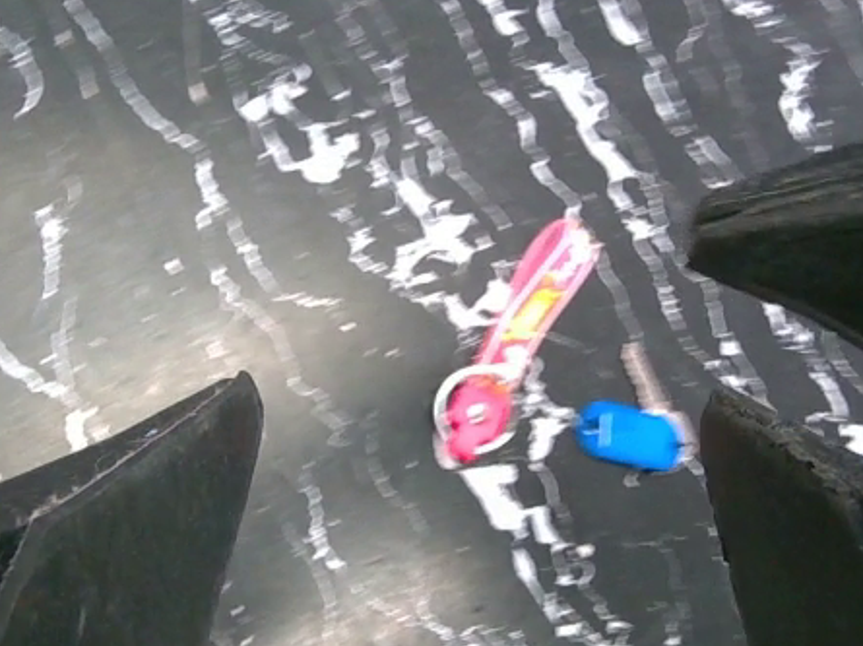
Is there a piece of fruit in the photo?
No, there is no fruit in the photo.

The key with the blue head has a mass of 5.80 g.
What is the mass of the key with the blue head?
Its mass is 5.80 g.

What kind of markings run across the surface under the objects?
Uneven, wavy white streaks run across it.

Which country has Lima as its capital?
Lima is the capital of Peru.

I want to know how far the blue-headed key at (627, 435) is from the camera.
Somewhere near 299 millimetres.

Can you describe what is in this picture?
A pink strap-like item with a ring and a key with a blue head lie on a dark, streaky surface, with black gripper fingers around the edges.

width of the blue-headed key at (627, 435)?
23 millimetres or so.

